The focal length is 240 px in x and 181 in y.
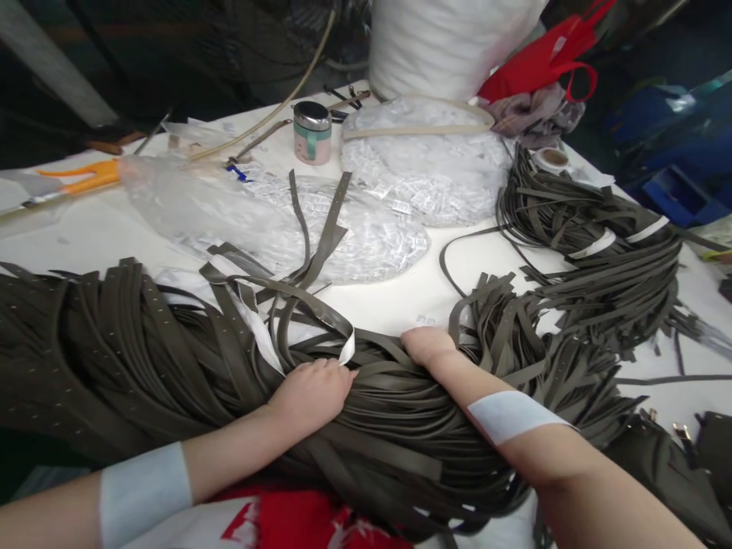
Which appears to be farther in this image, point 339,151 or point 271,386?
point 339,151

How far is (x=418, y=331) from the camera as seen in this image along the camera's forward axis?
17.27 inches

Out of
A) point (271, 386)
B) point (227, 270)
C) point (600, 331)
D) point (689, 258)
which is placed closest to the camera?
point (271, 386)

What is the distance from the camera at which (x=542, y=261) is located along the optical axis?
0.71m

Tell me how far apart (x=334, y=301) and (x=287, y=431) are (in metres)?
0.31

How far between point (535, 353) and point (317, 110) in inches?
31.58

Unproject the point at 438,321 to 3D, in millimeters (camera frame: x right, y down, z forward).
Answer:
(179, 151, 572)

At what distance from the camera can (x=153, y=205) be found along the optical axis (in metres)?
0.46

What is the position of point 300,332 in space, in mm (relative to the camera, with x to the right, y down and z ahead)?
(-132, 156, 507)

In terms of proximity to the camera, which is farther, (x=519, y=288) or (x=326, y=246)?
(x=519, y=288)

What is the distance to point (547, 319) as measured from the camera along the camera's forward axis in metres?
0.64

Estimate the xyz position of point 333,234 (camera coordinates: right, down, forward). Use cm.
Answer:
(-6.4, -11.1, 50.7)

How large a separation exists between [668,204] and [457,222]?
213.3 cm

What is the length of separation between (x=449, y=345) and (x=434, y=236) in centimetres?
38.4

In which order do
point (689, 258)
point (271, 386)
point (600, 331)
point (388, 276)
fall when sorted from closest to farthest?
1. point (271, 386)
2. point (388, 276)
3. point (600, 331)
4. point (689, 258)

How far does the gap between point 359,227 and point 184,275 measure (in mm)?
343

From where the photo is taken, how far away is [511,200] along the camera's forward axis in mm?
682

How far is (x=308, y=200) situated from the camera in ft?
1.78

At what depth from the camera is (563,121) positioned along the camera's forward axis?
0.70 meters

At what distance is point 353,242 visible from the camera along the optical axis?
20.56 inches

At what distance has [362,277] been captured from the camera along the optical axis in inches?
21.40

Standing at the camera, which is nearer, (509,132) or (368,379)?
(368,379)

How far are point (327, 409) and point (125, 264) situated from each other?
0.47 metres
